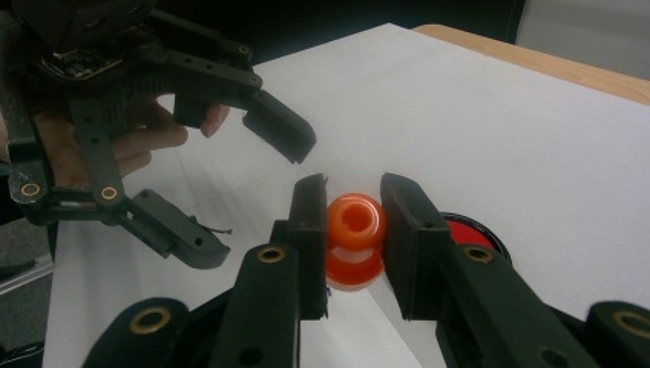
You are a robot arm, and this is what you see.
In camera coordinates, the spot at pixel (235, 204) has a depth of 268 mm.
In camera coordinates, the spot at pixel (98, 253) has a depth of 245 mm.
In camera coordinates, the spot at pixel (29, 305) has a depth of 1024 mm.
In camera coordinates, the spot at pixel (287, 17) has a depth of 559 mm.
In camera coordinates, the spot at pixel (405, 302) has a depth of 77 mm.
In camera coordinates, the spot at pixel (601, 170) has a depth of 250 mm.
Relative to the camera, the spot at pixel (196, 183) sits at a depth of 295 mm.
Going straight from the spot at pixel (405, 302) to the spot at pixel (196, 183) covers 256 mm.
